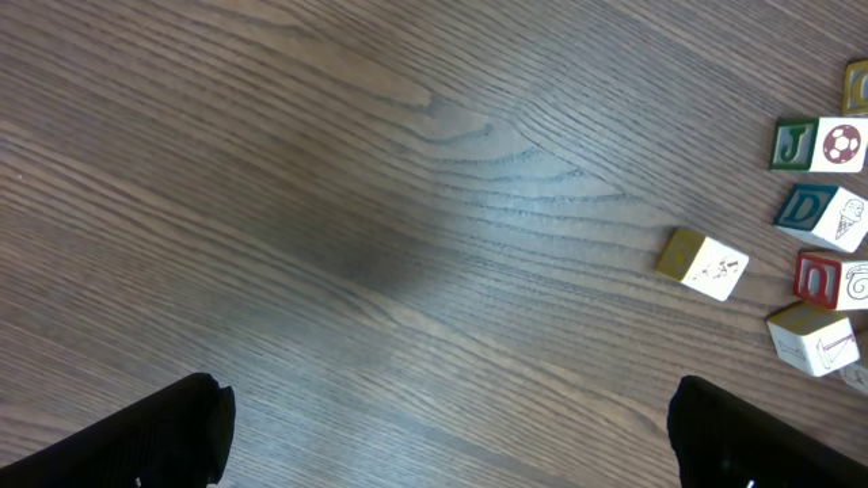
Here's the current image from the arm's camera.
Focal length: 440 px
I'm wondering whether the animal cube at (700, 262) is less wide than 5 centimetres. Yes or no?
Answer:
yes
